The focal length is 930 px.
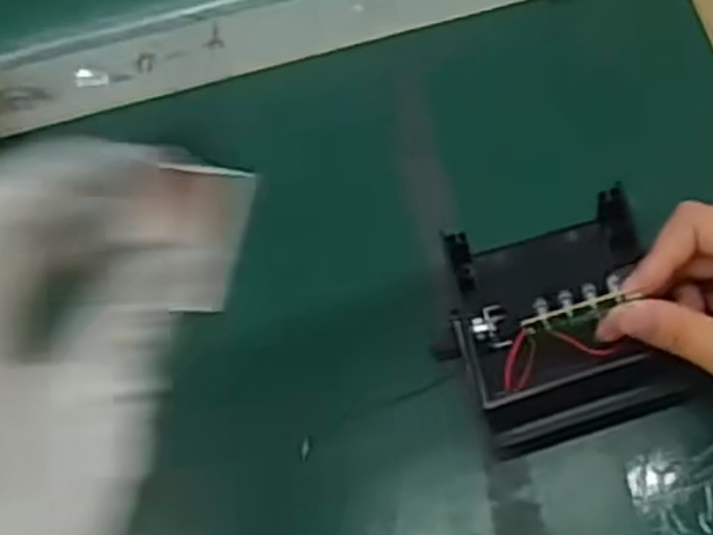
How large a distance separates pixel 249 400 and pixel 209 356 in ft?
0.095

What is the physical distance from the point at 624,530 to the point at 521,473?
4.9 cm

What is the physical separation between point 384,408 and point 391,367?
0.021m

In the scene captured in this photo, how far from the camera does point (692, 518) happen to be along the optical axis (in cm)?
38.6

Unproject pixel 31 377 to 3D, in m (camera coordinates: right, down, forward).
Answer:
(-0.078, 0.026, 0.266)

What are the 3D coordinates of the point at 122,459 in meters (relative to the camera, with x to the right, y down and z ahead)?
(-0.058, 0.048, 0.273)

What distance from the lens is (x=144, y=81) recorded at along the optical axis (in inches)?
20.38

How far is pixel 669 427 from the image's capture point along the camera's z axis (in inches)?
15.83

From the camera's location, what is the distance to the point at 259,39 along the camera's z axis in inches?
20.17

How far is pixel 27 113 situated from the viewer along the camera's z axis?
52.5 cm

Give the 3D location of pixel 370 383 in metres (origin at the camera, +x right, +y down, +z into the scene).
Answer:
(0.010, 0.059, 0.509)

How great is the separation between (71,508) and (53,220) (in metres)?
0.073

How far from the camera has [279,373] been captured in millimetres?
500

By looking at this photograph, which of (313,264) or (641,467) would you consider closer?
(641,467)

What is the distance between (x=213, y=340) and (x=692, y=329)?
241 millimetres

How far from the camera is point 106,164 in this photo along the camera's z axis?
0.274 meters

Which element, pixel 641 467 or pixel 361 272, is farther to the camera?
pixel 361 272

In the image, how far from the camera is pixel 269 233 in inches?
20.04

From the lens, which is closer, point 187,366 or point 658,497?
point 658,497

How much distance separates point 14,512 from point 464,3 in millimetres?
348

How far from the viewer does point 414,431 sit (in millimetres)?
506
